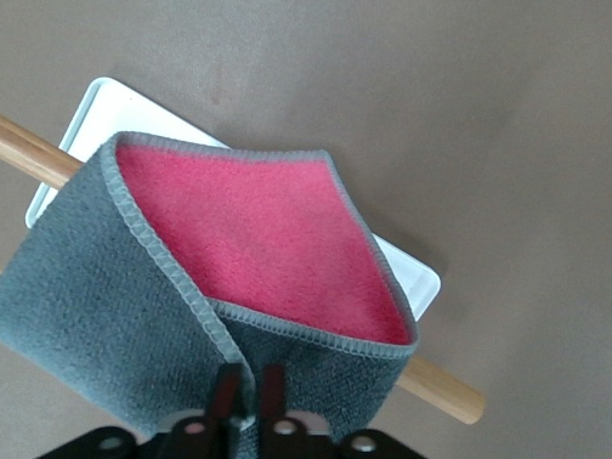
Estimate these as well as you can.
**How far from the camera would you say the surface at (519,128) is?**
28.3 cm

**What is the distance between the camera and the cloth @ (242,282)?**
16.9 cm

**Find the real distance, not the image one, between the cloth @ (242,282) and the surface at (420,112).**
16.7 cm

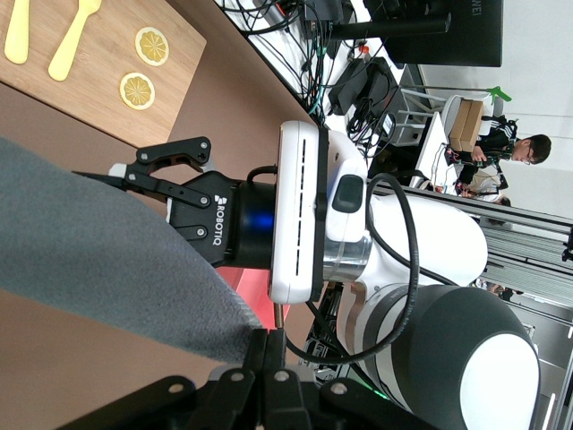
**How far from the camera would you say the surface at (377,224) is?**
29.2 cm

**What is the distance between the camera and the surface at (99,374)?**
65.8 cm

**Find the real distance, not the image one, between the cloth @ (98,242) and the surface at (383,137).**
136.0 cm

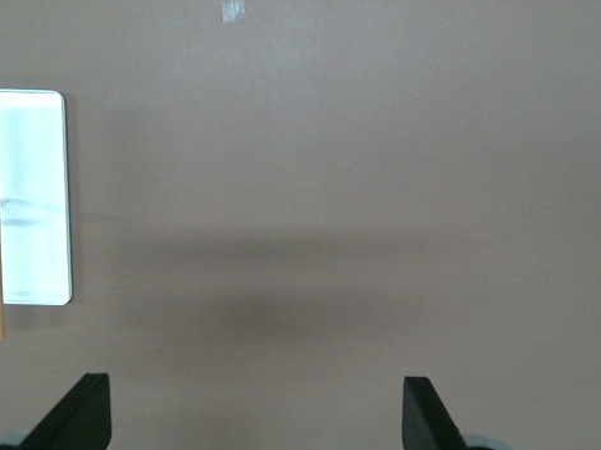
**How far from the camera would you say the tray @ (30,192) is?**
54.2 cm

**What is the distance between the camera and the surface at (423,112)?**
54.4 cm

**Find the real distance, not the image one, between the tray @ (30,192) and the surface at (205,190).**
19.5 cm

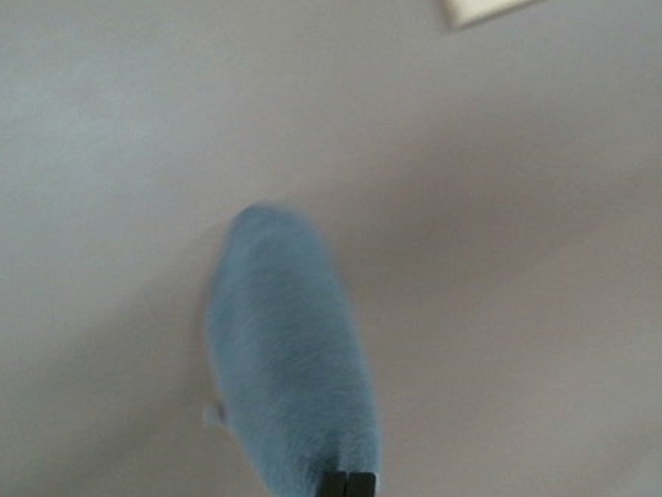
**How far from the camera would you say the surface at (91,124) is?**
43.8 cm

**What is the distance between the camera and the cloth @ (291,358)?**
23.0 cm

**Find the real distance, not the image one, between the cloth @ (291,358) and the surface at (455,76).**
38.4 cm

